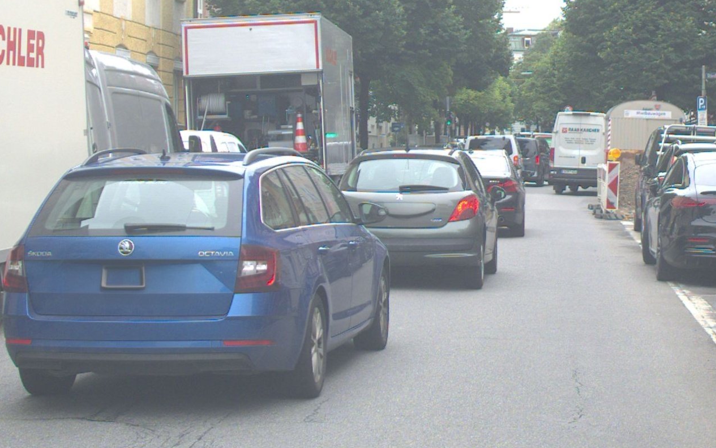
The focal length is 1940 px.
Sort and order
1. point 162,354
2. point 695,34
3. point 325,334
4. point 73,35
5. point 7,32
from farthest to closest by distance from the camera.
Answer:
point 695,34 > point 73,35 > point 7,32 > point 325,334 > point 162,354

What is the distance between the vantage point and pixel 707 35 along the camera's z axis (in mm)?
66714

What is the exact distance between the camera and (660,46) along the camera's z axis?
66.4 m

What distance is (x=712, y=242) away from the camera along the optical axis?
21.2 meters

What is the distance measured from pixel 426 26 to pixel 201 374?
45144mm

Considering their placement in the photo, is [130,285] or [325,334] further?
[325,334]

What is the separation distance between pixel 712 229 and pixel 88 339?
1224 centimetres

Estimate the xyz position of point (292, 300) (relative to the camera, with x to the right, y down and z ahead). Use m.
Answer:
(-0.36, 0.41, 10.54)

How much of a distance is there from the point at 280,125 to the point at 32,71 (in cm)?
2150

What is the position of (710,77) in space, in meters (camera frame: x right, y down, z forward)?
(12.18, -5.02, 66.61)

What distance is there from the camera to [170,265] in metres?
10.3

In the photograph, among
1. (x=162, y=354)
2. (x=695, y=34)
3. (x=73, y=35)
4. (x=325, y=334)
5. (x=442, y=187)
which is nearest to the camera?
(x=162, y=354)

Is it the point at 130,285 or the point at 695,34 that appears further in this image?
the point at 695,34

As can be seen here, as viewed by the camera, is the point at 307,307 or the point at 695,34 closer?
the point at 307,307

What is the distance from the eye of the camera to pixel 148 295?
34.0ft

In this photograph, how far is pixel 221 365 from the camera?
10313 millimetres

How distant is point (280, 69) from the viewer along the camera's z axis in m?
34.9

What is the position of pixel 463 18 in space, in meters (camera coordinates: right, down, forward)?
(3.47, -6.73, 63.65)

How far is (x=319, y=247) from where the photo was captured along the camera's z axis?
437 inches

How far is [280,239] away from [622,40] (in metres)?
56.7

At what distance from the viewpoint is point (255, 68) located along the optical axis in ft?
115

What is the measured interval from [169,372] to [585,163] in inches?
2050

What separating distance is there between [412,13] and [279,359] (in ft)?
137
